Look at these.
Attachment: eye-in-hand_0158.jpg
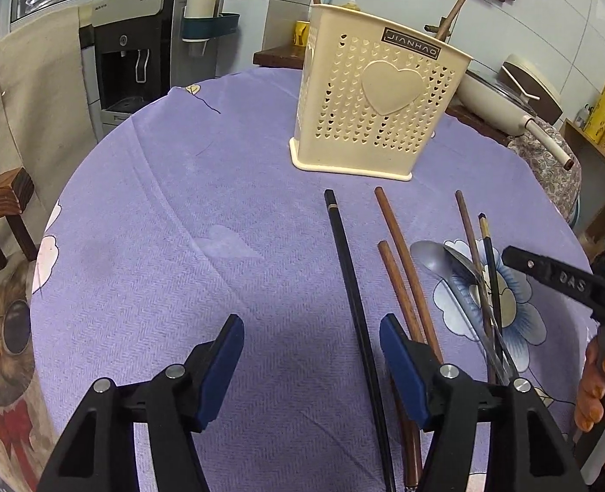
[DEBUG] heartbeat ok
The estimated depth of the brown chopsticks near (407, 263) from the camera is 192 millimetres.
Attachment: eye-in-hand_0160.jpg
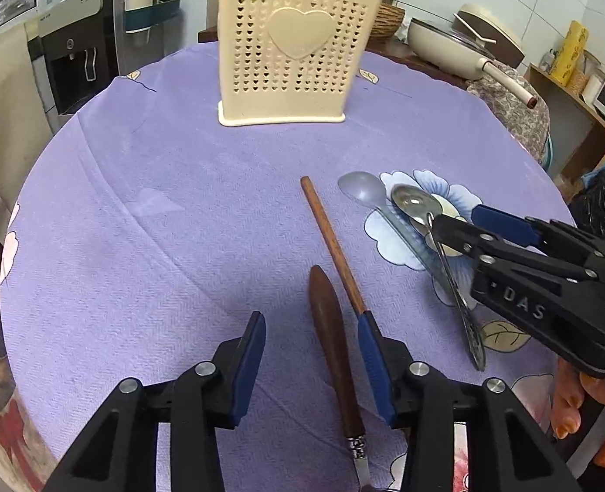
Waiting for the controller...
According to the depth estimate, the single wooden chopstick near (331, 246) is 167 millimetres from the camera.
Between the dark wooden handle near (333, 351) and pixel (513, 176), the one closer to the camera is the dark wooden handle near (333, 351).
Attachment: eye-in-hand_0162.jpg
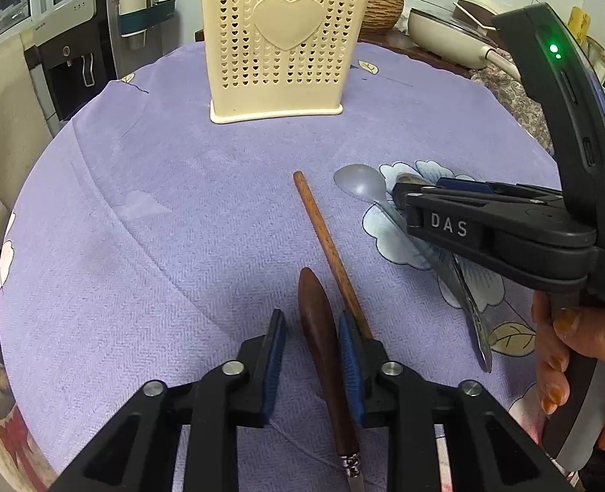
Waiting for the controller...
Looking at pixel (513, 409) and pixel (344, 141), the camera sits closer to pixel (513, 409).
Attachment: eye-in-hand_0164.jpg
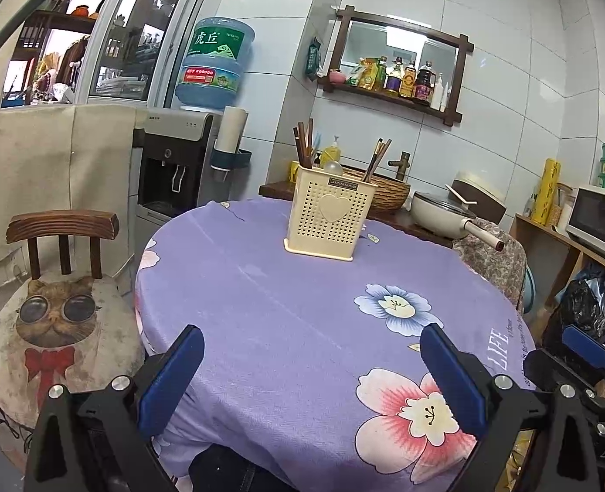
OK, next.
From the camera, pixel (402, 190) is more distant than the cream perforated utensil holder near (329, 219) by 531 millimetres.
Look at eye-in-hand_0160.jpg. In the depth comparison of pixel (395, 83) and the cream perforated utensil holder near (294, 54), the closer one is the cream perforated utensil holder near (294, 54).
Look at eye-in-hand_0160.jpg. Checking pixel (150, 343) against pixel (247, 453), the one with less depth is pixel (247, 453).
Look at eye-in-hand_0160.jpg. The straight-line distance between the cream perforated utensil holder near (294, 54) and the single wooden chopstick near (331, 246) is 169 millimetres.
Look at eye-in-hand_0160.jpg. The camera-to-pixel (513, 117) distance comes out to 561 millimetres.
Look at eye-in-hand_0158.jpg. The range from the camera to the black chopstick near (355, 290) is 170 millimetres.
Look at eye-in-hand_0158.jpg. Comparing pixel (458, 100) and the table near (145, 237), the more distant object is pixel (458, 100).
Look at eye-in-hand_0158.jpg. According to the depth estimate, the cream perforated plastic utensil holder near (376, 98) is 194 millimetres from the camera.
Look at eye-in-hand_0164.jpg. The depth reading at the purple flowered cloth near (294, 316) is 314 millimetres.
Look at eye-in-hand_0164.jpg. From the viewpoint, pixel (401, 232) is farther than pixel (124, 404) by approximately 756 millimetres.
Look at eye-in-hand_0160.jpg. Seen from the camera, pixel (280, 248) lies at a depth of 164 millimetres.
